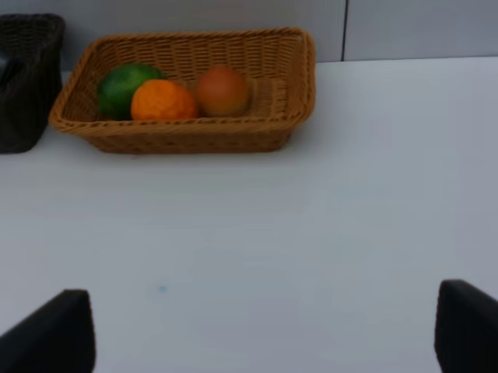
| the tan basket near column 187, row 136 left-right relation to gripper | left |
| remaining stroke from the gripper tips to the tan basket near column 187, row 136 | 39.9cm |
